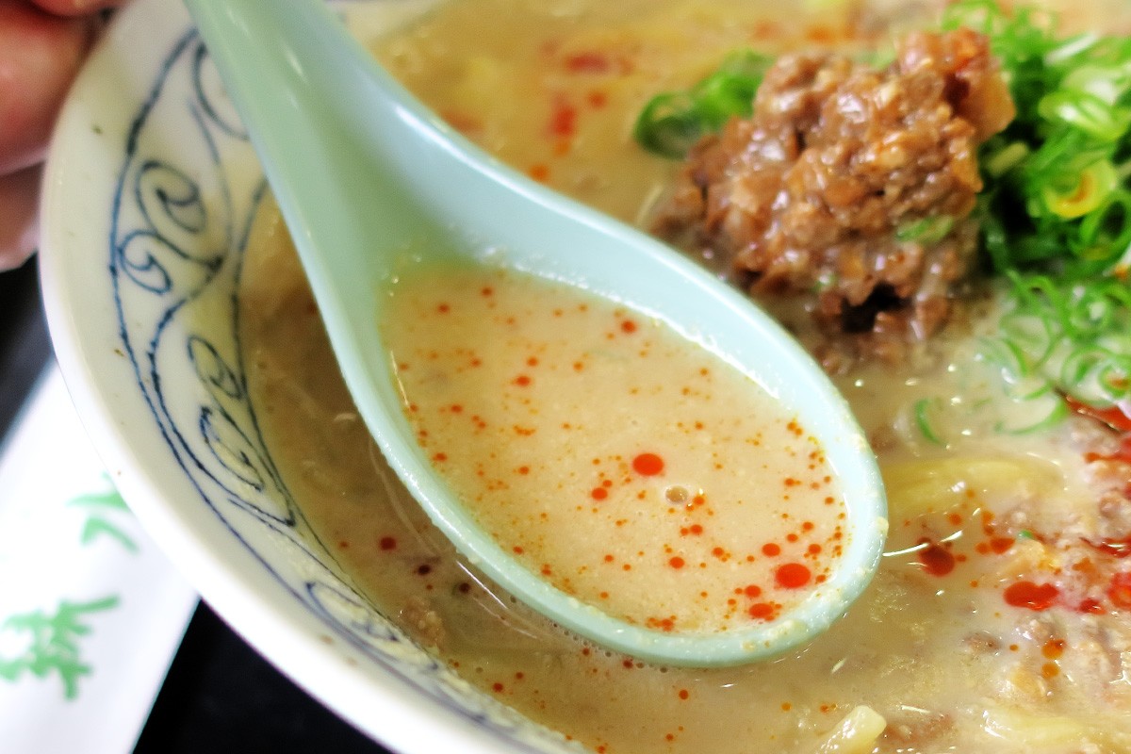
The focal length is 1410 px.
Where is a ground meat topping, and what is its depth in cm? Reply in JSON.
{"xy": [852, 186], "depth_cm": 19.6}
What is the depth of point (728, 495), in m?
0.177
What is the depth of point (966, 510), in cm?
18.7
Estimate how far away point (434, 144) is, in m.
0.198
